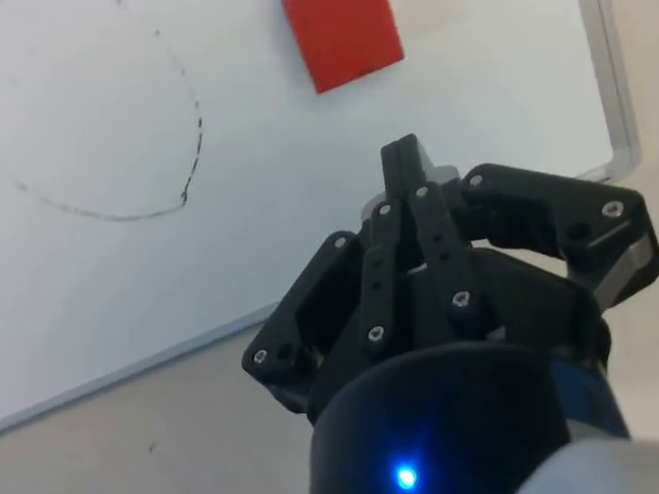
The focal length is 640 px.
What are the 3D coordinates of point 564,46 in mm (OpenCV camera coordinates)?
(126, -107, 350)

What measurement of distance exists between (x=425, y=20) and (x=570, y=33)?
7.8 centimetres

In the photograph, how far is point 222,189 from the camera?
15.14 inches

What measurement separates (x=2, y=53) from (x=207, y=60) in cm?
10.4

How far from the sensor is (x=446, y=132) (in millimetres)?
372

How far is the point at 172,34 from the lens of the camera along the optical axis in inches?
13.19

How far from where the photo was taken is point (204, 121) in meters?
0.362

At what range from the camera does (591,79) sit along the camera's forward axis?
0.360m

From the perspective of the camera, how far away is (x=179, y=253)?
0.407m

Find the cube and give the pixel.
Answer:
[342, 34]

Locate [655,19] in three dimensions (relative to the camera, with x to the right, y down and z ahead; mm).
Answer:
(172, -120, 345)

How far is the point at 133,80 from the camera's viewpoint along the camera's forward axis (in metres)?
0.347

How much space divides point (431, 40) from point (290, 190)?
115mm

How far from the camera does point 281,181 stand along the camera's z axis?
0.383 meters

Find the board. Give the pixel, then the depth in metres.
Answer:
(311,205), 0.392 metres

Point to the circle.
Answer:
(151, 153)
